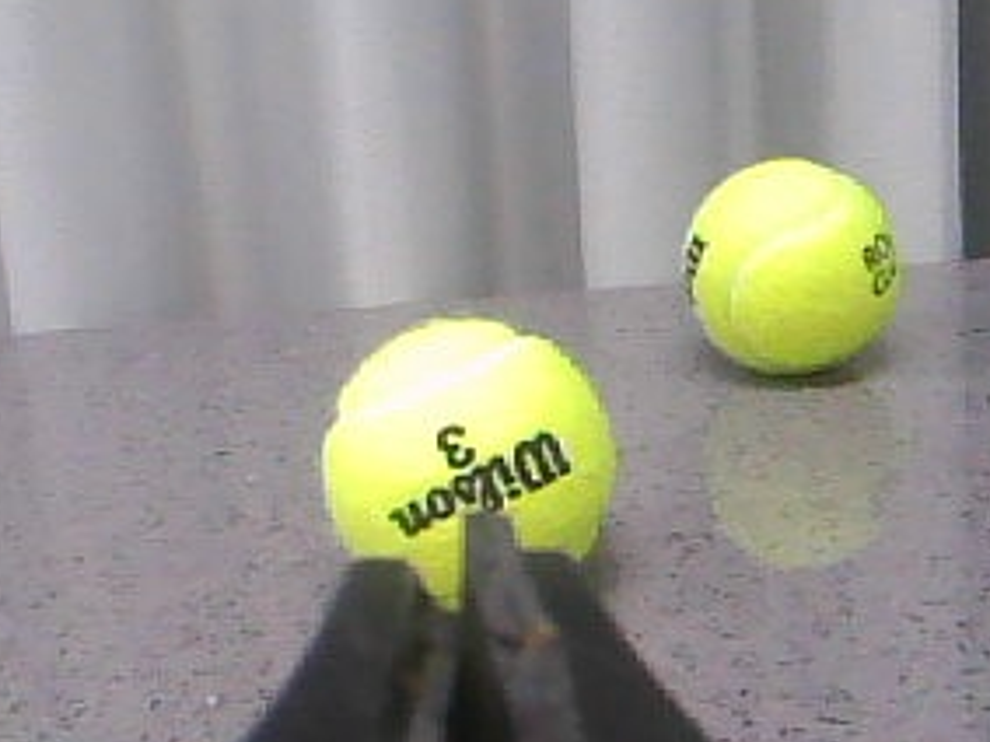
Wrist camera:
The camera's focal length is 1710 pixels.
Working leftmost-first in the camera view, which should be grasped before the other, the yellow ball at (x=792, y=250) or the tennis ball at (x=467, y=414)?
The tennis ball.
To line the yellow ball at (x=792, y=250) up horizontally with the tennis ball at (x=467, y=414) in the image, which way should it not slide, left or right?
Right.
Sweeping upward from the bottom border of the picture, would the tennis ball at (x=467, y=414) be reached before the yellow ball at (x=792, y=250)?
Yes.
